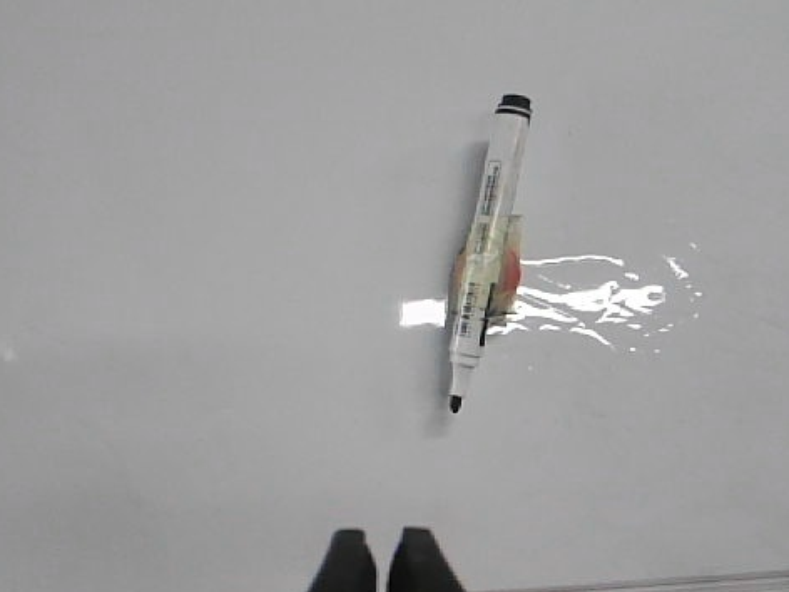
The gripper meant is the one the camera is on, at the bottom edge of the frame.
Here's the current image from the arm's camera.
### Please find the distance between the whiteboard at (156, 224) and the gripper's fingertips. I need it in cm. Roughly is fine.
29 cm.

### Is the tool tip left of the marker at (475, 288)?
Yep.

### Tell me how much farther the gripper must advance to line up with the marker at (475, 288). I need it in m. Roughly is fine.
0.24 m.

